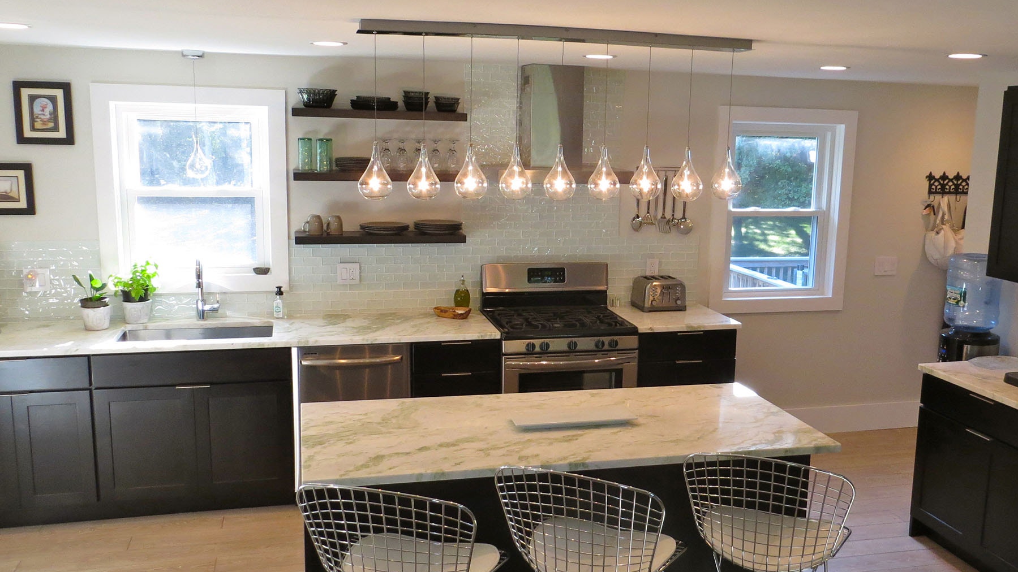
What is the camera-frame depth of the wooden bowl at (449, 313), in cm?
530.9
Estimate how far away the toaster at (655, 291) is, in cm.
564.1
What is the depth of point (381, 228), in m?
5.195
